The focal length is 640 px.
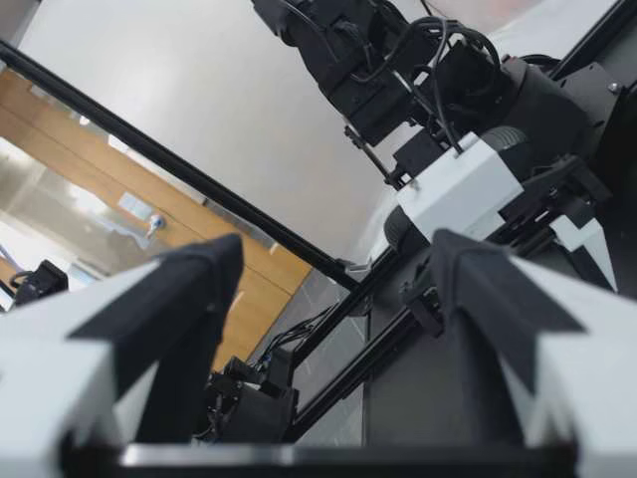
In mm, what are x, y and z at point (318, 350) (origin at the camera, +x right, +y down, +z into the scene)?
(4, 153, 951)

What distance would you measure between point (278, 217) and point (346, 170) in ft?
0.395

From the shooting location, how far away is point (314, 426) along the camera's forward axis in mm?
818

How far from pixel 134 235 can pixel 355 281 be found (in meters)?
3.188

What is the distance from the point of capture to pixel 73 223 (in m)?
3.805

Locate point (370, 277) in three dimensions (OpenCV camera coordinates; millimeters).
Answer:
(77, 42, 889)

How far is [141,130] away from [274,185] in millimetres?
194

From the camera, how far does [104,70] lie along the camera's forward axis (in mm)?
823

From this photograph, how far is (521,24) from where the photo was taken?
95.8 cm

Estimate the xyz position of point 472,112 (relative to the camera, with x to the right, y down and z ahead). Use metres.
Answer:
(0.146, -0.126, 0.589)

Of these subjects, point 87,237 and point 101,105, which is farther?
point 87,237

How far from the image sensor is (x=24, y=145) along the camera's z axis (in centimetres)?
368.9

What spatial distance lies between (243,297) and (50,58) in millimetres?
3333

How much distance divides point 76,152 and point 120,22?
10.367 ft

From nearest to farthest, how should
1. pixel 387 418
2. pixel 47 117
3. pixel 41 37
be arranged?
pixel 387 418
pixel 41 37
pixel 47 117

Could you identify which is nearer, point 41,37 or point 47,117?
point 41,37

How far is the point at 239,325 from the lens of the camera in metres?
4.121

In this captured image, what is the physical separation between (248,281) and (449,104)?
3.545 metres

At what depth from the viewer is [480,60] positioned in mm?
565

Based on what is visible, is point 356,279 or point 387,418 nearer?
point 387,418

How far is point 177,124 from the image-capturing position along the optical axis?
85.7cm

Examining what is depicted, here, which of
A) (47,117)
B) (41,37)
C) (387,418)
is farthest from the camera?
(47,117)

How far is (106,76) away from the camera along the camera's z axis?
32.49 inches
